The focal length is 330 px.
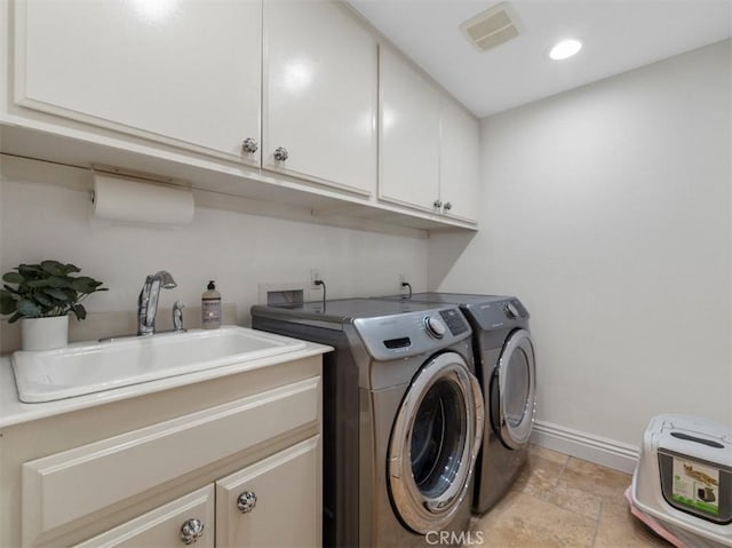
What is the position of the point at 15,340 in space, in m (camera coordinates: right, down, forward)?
(-1.05, 0.20, 0.98)

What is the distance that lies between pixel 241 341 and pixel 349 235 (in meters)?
0.99

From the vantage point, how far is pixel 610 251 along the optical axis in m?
1.97

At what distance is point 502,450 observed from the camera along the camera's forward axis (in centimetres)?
161

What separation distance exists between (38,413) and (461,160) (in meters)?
2.32

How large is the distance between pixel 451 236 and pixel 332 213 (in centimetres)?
118

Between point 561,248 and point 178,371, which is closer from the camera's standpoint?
point 178,371

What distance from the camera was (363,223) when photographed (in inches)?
83.9

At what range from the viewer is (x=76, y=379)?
937mm

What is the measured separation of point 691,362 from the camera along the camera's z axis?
68.6 inches

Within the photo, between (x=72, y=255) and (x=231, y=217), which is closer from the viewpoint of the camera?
(x=72, y=255)

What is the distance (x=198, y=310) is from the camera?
136 centimetres

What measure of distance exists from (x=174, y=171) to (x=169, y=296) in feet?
1.62

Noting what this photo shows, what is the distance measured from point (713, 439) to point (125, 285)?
2498 mm

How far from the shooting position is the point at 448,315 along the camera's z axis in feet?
4.58

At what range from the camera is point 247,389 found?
0.89m

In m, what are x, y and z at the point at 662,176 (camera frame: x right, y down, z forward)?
(1.64, -0.54, 1.81)

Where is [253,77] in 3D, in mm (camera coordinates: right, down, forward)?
(-376, -657, 1096)

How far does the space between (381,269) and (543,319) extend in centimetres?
115

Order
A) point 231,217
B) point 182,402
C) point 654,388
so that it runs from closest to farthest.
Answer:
point 182,402
point 231,217
point 654,388

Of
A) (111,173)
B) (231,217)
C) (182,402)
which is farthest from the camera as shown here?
(231,217)

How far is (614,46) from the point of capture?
1692mm

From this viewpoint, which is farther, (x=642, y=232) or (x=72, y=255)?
(x=642, y=232)
